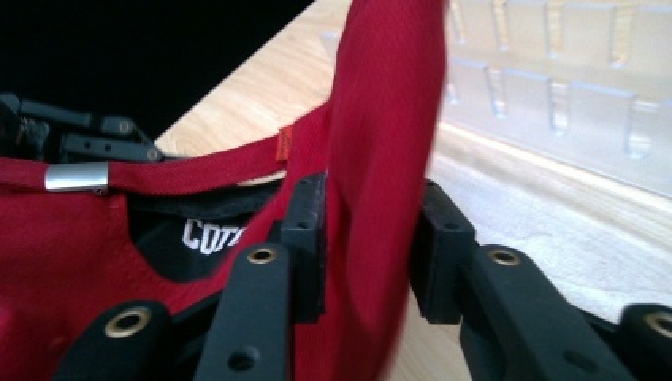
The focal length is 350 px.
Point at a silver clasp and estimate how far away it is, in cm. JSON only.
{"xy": [76, 177], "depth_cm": 15.9}
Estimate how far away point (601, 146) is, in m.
0.195
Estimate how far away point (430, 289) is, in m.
0.080
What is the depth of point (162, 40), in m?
0.710
